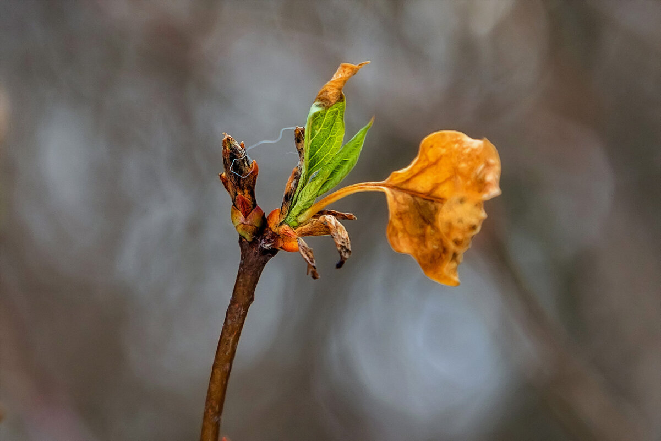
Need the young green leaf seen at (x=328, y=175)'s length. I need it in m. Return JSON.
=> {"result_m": 0.021}
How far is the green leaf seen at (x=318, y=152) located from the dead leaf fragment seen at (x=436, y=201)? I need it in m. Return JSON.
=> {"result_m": 0.020}
